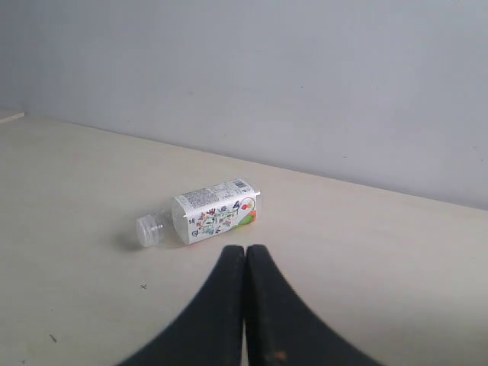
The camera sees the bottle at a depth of 51.7 centimetres.
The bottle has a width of 7.0 centimetres.
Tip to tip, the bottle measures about 18.5 centimetres.
